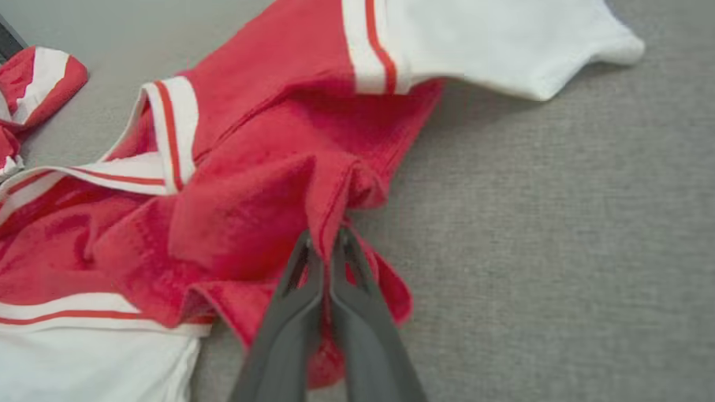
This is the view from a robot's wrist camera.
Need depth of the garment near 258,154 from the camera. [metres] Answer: 0.128 m
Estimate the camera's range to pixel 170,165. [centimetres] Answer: 14.2 cm
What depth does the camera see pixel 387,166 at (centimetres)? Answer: 14.7 cm
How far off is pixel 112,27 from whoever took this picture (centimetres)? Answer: 82.2 cm
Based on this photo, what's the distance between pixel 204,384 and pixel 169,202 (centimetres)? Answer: 6.9 cm
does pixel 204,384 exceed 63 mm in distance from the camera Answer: yes
